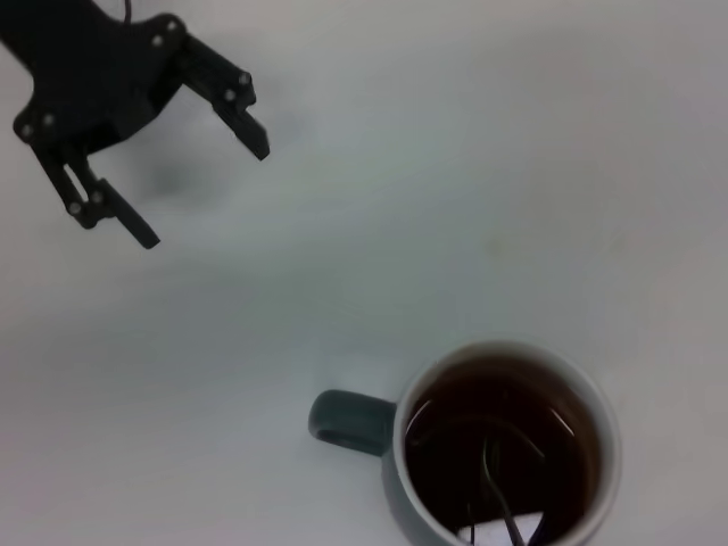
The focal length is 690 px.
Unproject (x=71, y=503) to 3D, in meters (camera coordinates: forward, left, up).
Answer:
(0.324, 0.140, -0.107)

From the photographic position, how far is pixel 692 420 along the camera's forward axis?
32.6cm

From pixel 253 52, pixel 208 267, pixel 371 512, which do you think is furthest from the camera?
pixel 253 52

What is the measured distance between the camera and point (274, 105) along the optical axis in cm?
40.9

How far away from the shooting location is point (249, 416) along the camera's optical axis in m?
0.336

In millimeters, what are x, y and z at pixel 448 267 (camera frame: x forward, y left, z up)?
(362, -41, 4)

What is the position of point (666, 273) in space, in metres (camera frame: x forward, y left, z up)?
(0.355, -0.150, 0.001)

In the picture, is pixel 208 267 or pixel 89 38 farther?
pixel 208 267

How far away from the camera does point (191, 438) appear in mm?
333

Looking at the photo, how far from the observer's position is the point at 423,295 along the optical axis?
1.170 ft

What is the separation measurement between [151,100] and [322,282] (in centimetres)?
12.1

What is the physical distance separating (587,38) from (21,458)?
38.5 cm

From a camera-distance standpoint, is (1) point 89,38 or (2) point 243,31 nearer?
(1) point 89,38

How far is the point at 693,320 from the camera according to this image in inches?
13.57

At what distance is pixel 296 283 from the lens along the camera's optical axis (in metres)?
0.363

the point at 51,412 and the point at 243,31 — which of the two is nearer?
the point at 51,412

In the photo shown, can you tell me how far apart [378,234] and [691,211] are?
0.544ft

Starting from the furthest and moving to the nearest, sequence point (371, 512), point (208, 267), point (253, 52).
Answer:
point (253, 52) → point (208, 267) → point (371, 512)

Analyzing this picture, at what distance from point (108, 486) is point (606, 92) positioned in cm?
33.8

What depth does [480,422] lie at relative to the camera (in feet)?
1.033

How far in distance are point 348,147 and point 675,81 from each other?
7.54 inches

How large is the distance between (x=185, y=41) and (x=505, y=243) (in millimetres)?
187

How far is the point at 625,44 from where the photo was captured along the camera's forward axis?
0.412m
